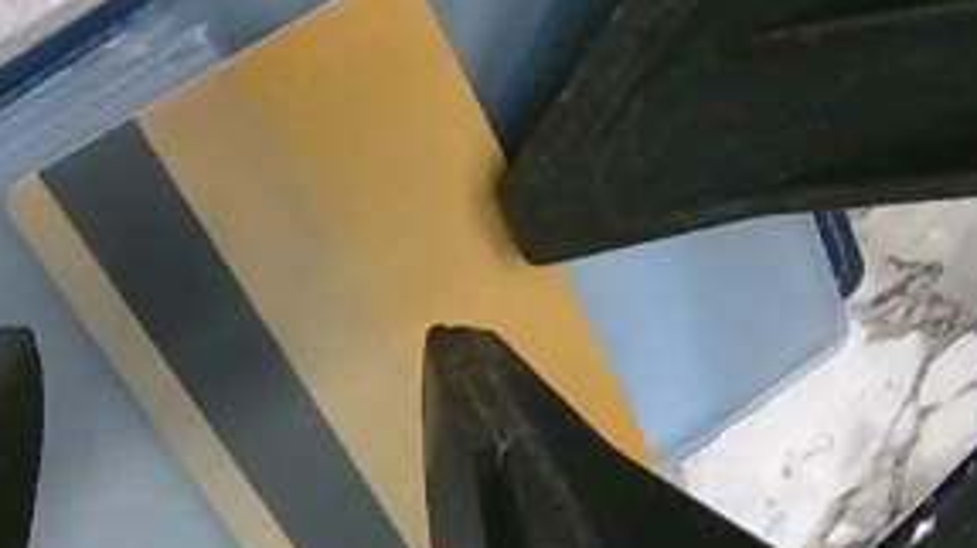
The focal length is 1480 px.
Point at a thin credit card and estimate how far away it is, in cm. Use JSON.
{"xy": [263, 233], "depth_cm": 17.8}
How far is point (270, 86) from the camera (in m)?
0.173
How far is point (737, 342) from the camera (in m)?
0.216
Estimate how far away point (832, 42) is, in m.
0.162
